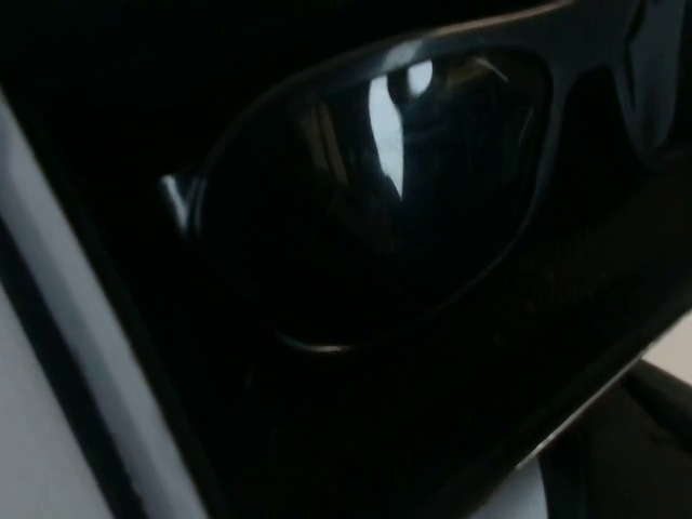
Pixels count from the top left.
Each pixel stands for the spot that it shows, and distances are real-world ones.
Prompt: Tell me the distance between the spot at (629, 424) and the spot at (595, 416).
Response: 4mm

Prompt: Report the point-to-point distance between the spot at (620, 443) and the spot at (662, 473).
Response: 7mm

Prompt: What is the depth value of the spot at (624, 398)?
(1) 93mm
(2) 38mm
(3) 59mm
Response: (1) 93mm

Prompt: distance between the spot at (624, 398) and the spot at (628, 429)?
Response: 8mm

Prompt: Compute the depth of the spot at (650, 489) in camera coordinates.
(1) 72mm
(2) 51mm
Response: (1) 72mm

Prompt: Camera distance of the spot at (629, 424)?
(1) 87mm
(2) 123mm
(3) 173mm
Response: (1) 87mm

